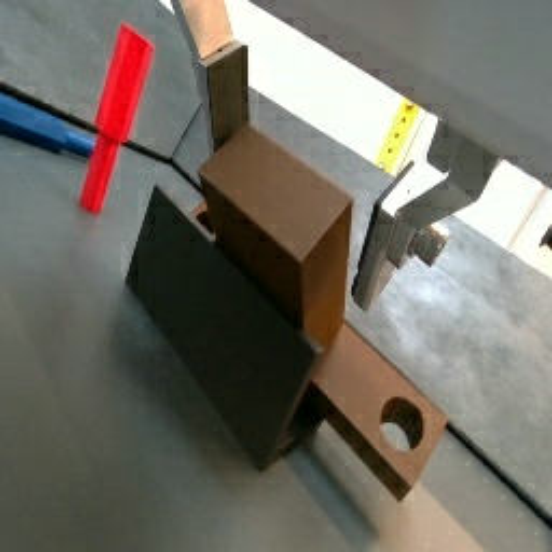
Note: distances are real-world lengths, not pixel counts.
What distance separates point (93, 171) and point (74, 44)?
0.830ft

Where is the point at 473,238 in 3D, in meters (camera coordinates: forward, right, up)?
(0.411, 0.250, 0.037)

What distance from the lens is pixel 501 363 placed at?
1.092 ft

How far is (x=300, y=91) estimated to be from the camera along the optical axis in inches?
26.96

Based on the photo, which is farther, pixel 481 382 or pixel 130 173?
pixel 130 173

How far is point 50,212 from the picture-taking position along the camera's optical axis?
0.708ft

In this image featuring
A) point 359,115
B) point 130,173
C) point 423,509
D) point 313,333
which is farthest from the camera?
point 359,115

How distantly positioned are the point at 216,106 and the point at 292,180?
0.132ft

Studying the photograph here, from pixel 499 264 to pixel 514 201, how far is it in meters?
0.11

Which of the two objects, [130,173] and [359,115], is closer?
[130,173]

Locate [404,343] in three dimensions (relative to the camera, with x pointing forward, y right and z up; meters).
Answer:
(0.351, 0.140, -0.051)

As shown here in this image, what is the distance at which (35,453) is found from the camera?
0.331ft

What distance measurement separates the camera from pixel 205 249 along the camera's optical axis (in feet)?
0.55

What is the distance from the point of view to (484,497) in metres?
0.25

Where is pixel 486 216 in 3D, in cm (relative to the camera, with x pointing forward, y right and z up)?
(47.6, 30.8, 6.6)

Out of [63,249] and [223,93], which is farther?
[63,249]

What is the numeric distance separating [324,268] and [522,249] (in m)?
0.44

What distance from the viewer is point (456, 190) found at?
8.4cm

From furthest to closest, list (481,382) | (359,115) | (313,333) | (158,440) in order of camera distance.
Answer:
(359,115), (481,382), (313,333), (158,440)

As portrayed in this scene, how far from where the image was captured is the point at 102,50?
0.44m

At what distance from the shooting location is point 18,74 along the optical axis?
13.86 inches

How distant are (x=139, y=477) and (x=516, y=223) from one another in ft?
1.67

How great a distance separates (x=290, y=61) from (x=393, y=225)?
0.67 m
